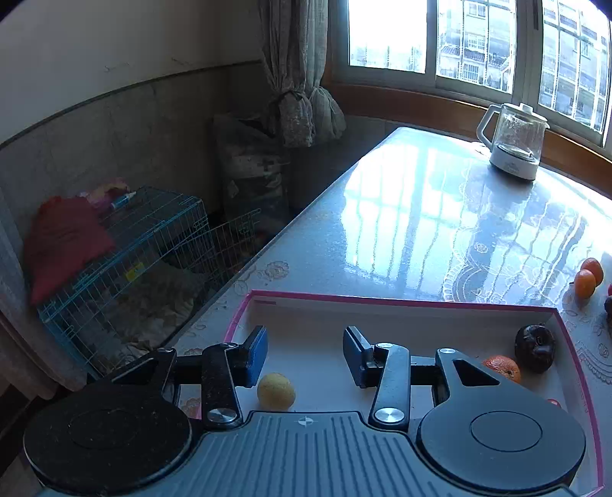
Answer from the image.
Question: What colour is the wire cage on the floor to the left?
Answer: Blue

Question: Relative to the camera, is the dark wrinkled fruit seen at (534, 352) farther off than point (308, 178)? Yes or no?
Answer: No.

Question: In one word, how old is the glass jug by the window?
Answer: Unknown

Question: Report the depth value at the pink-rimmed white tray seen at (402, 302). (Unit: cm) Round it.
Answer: Maybe 22 cm.

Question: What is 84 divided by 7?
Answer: Twelve

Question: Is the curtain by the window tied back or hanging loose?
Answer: The curtain by the window is tied back.

